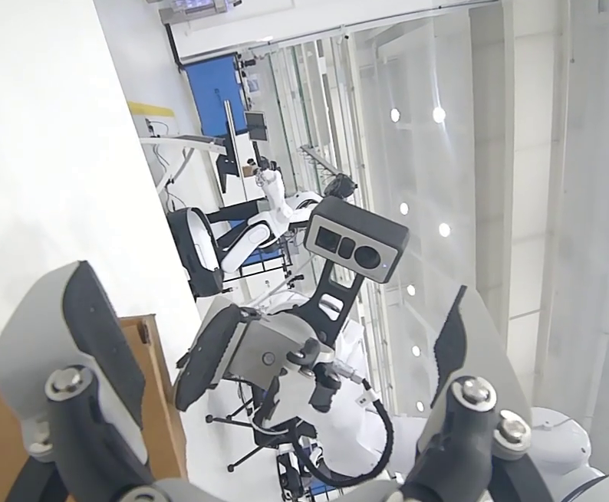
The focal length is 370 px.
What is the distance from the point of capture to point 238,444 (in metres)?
3.304

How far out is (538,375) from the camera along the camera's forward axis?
16.515 ft

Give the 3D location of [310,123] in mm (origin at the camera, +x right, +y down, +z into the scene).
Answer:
(96, -2117, 6225)

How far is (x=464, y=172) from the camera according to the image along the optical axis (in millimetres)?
5078

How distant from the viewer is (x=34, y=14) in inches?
12.37

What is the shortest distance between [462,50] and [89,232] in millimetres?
5383

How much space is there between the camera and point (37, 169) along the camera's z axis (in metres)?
0.266

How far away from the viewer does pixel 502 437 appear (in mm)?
76

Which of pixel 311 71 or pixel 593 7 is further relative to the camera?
pixel 311 71

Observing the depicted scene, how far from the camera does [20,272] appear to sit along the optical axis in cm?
21.6

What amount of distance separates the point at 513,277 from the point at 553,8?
296.8 cm

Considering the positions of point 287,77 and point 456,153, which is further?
point 287,77

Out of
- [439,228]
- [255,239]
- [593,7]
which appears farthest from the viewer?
[439,228]

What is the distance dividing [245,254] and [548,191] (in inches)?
143.27

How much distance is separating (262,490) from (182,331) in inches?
160.70

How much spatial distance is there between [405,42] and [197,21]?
288.9cm

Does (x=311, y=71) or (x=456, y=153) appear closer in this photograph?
(x=456, y=153)

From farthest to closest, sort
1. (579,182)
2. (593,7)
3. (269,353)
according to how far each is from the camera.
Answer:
(579,182) > (593,7) > (269,353)

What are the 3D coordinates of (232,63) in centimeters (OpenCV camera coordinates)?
(-104.4, -271.5, 531.6)

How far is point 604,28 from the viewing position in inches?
137.15

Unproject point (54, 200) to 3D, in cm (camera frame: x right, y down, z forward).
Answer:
(-20.1, -4.2, 28.0)

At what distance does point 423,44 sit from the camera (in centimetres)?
510.2

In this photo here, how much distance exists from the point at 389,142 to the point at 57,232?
20.482ft
